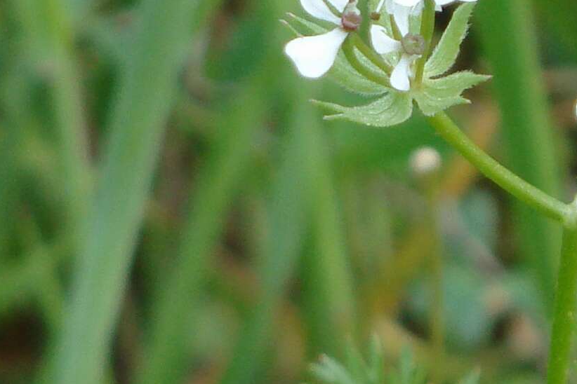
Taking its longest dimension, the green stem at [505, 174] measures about 1.1 centimeters.
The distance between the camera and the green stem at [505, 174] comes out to 13.9 centimeters.
